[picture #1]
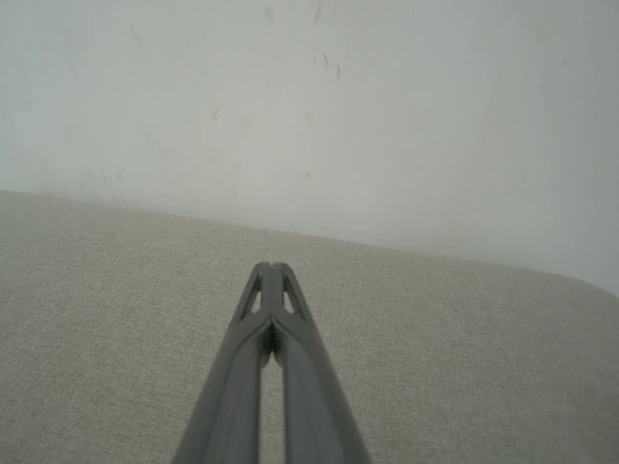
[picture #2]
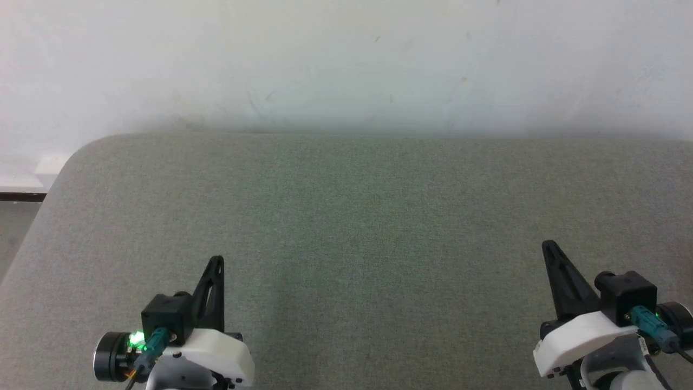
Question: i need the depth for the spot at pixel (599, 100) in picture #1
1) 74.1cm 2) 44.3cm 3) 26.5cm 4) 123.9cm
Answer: 2

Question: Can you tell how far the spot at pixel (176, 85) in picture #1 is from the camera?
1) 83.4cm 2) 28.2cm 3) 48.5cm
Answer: 3

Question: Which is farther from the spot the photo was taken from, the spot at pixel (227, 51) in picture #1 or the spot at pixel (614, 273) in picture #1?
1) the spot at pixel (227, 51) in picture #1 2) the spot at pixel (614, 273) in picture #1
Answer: 2

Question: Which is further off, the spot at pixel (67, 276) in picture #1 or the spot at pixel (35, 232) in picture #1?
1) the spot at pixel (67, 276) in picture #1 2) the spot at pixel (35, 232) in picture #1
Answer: 2

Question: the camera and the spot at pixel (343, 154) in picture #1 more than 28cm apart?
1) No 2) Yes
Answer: 2

